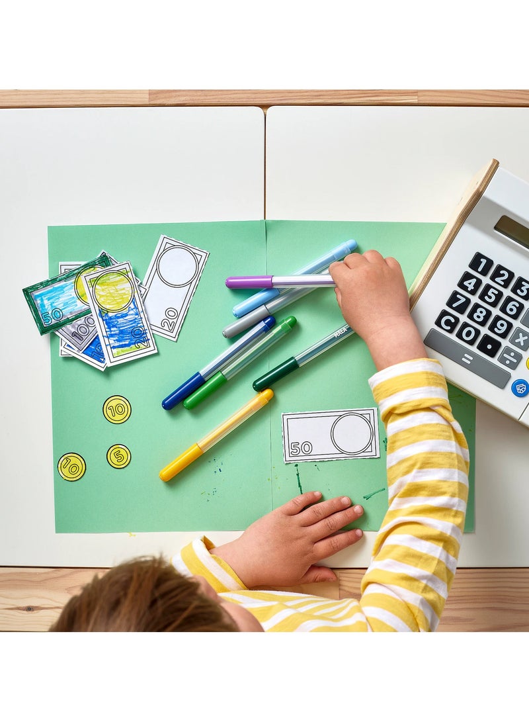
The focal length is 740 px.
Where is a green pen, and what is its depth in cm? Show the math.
Position in the image: (239, 362)
Endpoints: (186, 406), (294, 318)
Size in pixels = sqrt((294 - 186)**2 + (406 - 318)**2) = 139 px
True size ~ 13.7 cm
Depth = focal length * true size / size in pixels = 740 * 13.7 / 139 = 72.9 cm
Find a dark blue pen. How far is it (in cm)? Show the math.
Position in the image: (216, 364)
Endpoints: (163, 407), (273, 317)
Size in pixels = sqrt((273 - 163)**2 + (407 - 317)**2) = 142 px
True size ~ 13.9 cm
Depth = focal length * true size / size in pixels = 740 * 13.9 / 142 = 72.4 cm
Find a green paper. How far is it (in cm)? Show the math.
Position in the image: (198, 342)
Endpoints: (57, 498), (441, 229)
Size in pixels = sqrt((441 - 57)**2 + (498 - 229)**2) = 469 px
True size ~ 46.2 cm
Depth = focal length * true size / size in pixels = 740 * 46.2 / 469 = 72.9 cm
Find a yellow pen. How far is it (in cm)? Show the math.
Position in the image: (215, 435)
Endpoints: (161, 478), (272, 391)
Size in pixels = sqrt((272 - 161)**2 + (478 - 391)**2) = 141 px
True size ~ 13.7 cm
Depth = focal length * true size / size in pixels = 740 * 13.7 / 141 = 71.9 cm
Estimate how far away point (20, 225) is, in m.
0.74
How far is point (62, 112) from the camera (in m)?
0.74
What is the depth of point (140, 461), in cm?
72.9
